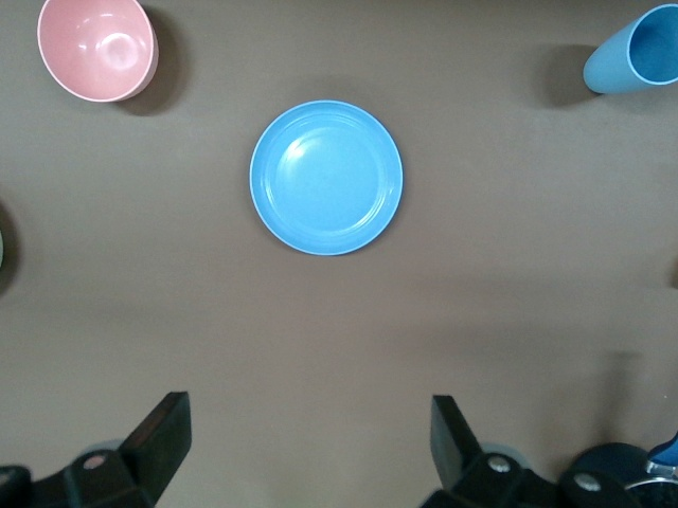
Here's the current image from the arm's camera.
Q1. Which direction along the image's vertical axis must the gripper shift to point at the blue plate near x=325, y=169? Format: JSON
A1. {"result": "up"}

